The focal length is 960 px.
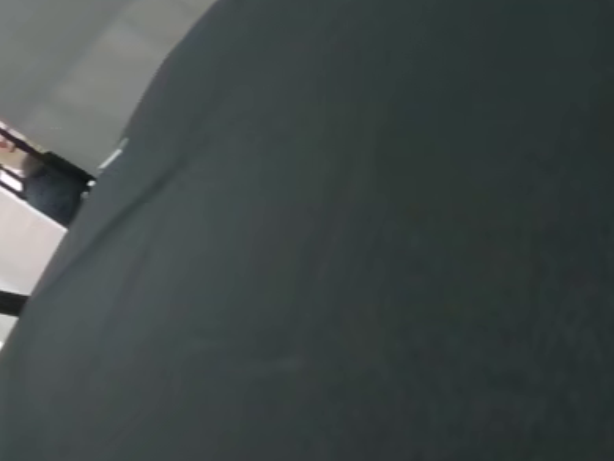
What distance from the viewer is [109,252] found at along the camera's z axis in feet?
2.203

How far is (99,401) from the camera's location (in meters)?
0.478

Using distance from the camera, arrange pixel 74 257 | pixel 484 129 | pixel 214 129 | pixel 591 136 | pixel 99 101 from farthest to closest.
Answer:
pixel 99 101 → pixel 74 257 → pixel 214 129 → pixel 484 129 → pixel 591 136

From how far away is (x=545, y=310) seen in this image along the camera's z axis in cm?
22.9

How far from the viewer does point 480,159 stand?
0.300 metres

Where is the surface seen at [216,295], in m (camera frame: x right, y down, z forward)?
(-0.040, 0.029, 0.430)

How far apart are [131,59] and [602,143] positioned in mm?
1372

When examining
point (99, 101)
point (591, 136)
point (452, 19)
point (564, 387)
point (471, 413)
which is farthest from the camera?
point (99, 101)

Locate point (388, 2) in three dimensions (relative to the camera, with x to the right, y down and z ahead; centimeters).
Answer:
(4.1, -11.6, 48.2)

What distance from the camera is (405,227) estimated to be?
0.316m

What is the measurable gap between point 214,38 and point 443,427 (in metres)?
0.653

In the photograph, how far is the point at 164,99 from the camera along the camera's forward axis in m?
0.866

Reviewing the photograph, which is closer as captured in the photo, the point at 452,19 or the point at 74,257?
the point at 452,19

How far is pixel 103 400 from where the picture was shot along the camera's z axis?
475 mm

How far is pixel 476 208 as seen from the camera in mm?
284

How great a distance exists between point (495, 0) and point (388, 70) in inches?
2.63

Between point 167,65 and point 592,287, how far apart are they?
0.799 m

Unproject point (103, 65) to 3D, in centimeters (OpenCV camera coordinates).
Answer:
(-33.3, -27.1, 155.9)

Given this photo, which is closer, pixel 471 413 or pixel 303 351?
pixel 471 413

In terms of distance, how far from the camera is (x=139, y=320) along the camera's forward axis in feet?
1.665

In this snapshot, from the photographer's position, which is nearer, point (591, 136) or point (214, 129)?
point (591, 136)

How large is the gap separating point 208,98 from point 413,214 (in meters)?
0.422

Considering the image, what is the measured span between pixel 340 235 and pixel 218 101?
341 millimetres
